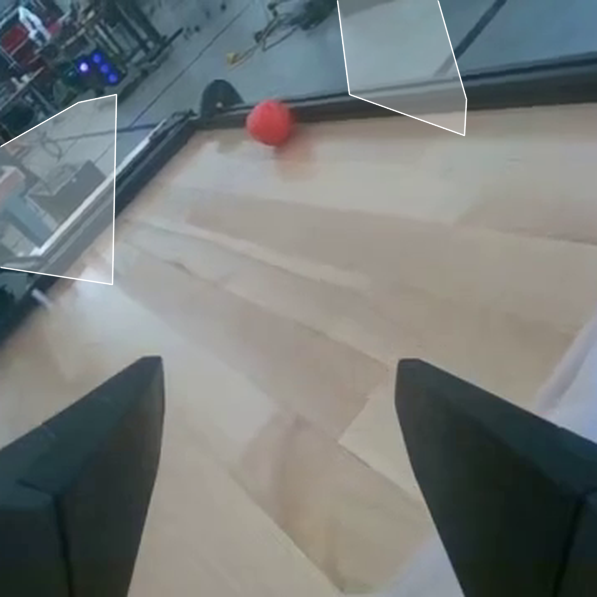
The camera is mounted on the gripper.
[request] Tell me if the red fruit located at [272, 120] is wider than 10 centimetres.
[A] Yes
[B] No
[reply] [B] No
